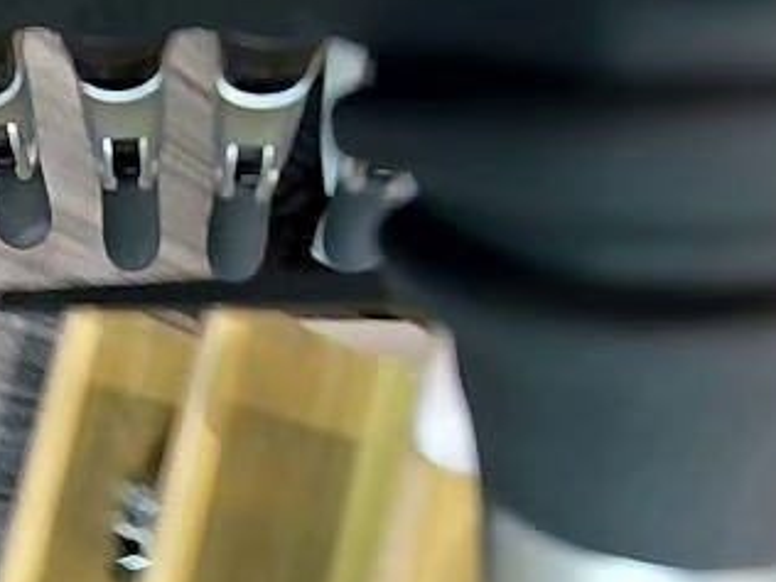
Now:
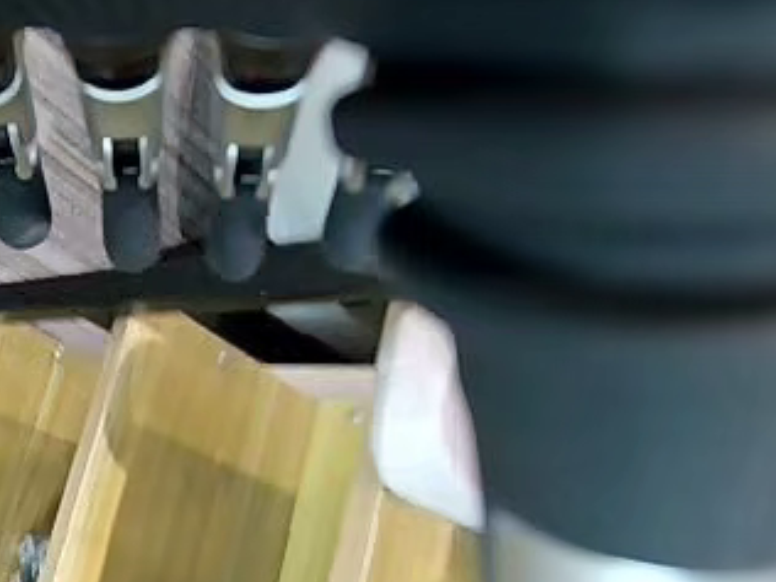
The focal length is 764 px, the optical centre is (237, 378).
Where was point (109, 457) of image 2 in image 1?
[203, 427]
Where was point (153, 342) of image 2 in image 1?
[236, 330]
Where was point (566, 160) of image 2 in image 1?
on the gripper
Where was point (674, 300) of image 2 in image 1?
on the gripper
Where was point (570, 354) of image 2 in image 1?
on the gripper
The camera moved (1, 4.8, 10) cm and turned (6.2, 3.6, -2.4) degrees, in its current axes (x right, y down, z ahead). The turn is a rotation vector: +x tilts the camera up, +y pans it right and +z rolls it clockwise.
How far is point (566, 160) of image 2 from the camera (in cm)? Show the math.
Match in image 1: it moves with the camera, so can't triangulate
Depth ≈ 5.1 cm
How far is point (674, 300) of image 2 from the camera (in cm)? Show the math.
Match in image 1: it moves with the camera, so can't triangulate
Depth ≈ 5.4 cm
